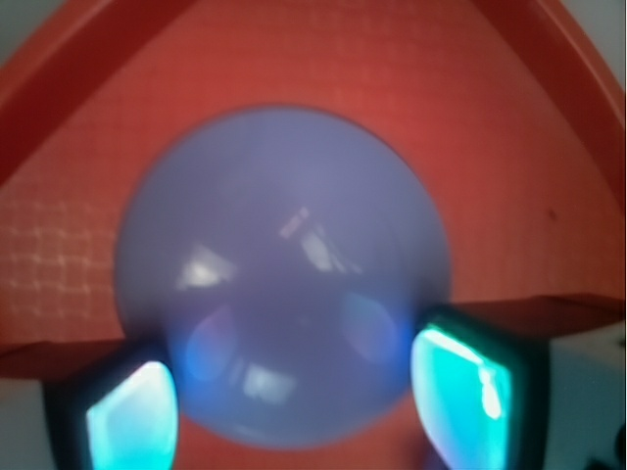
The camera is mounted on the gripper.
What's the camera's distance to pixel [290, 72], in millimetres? 97
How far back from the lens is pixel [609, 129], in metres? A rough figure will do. 0.10
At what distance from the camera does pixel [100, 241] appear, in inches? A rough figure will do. 4
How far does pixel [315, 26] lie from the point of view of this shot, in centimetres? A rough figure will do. 10
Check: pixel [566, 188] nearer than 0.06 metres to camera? no
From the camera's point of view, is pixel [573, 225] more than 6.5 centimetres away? yes
